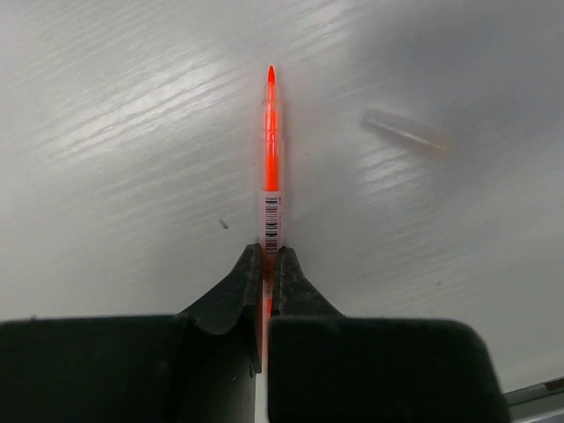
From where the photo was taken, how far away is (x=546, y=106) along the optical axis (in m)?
0.131

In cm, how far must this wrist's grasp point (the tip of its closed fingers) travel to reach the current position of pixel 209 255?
2.7

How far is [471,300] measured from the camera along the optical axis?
0.160 metres

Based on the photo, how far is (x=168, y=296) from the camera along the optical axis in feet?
0.522

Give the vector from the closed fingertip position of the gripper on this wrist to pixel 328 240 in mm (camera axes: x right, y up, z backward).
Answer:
(25, 6, 0)

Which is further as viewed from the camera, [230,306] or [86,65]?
[86,65]

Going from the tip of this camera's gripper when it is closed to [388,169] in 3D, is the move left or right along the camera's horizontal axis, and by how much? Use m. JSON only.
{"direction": "right", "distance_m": 0.048}

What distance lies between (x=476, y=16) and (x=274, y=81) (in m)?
0.075

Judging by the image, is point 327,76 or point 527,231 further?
point 527,231

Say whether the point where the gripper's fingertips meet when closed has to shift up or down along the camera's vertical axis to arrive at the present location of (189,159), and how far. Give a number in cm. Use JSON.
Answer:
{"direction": "up", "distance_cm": 3.9}

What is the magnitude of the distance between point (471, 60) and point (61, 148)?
161mm

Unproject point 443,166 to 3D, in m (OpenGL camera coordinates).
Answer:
(0.064, 0.020, -0.139)

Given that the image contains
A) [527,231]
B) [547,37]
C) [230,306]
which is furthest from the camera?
[527,231]

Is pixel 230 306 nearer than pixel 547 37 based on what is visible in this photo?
Yes

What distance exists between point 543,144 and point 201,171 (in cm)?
13.7

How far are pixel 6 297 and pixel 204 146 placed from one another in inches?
4.73

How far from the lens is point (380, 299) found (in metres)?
0.159

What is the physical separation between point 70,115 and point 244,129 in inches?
2.65

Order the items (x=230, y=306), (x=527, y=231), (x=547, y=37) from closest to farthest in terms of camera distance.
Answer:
(x=230, y=306) → (x=547, y=37) → (x=527, y=231)

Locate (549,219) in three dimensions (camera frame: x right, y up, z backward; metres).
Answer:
(0.114, -0.001, -0.146)

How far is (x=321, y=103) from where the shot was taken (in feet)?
0.429

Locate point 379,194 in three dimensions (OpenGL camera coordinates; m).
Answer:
(0.039, 0.009, -0.143)

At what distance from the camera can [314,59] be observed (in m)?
0.126

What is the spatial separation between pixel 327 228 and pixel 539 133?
0.300 feet

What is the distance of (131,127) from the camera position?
0.134 meters

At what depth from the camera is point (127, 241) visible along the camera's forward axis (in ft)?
0.492

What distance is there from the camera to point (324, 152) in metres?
0.137
